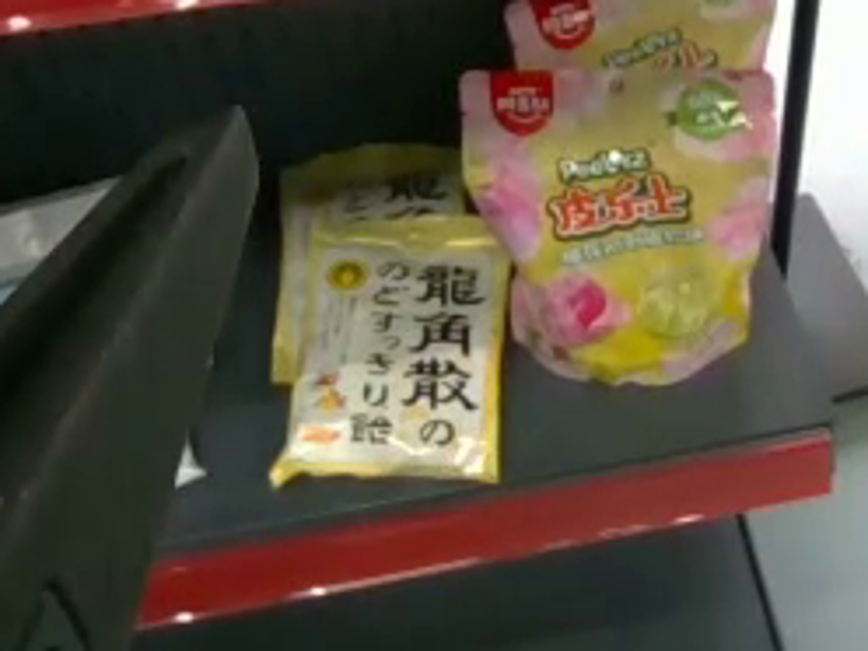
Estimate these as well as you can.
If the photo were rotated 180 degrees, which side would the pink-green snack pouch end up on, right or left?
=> Left
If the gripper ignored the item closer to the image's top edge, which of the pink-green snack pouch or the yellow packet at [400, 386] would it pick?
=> The yellow packet
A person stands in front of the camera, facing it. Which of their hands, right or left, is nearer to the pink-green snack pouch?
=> Left
